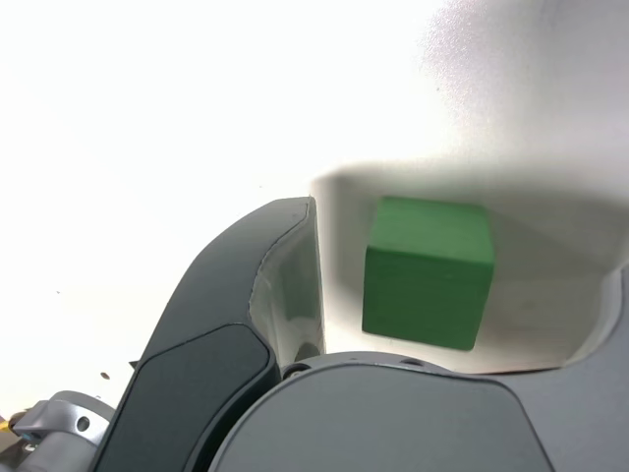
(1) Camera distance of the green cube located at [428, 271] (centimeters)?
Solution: About 12.4 centimeters.
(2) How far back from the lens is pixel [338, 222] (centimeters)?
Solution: About 17.1 centimeters.
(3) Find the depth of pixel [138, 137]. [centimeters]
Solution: About 17.8 centimeters.
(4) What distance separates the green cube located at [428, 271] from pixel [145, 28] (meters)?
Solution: About 0.141 meters.
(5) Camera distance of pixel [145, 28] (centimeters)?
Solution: About 14.9 centimeters.
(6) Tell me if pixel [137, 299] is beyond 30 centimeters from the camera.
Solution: Nope.
